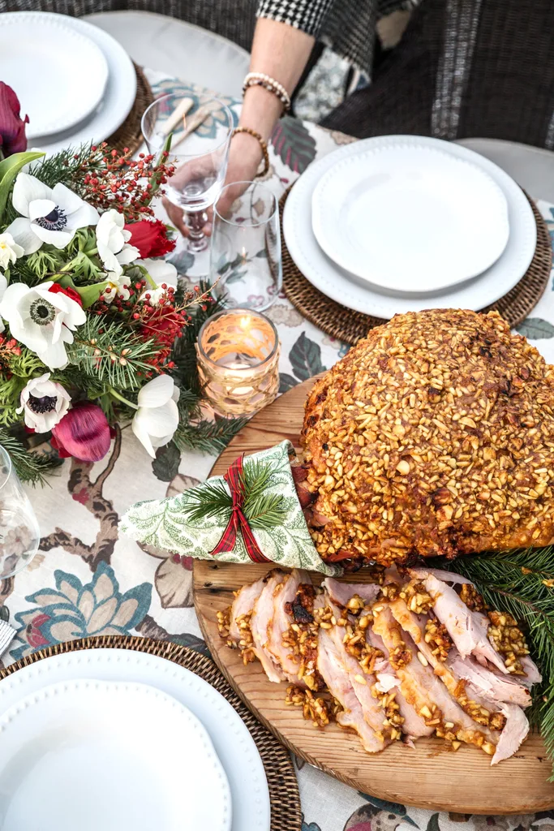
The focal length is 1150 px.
Q: Tell me the distance from the camera to the stacked white plate at (410,228). [feet] Roughly is fine. Reply in plain English.
A: 4 feet or so.
Q: Okay, the sliced ham slice at (426,682) versus the crystal glass at (191,157): which one's closer to the camera? Reply in plain English.
A: The sliced ham slice is closest.
Q: Pick the farther one: the folded napkin at (231,519) or the white dinner plate at (390,300). Reply in plain English.
A: Farther: the white dinner plate
Q: How far away from the viewer does the spot at pixel (161,47) sit (feet)? Roughly is fine. Reply in plain English.
A: 5 feet, roughly.
Q: I need to know: is the spot at pixel (202,590) nearer the camera than the spot at pixel (197,194) is?
A: Yes.
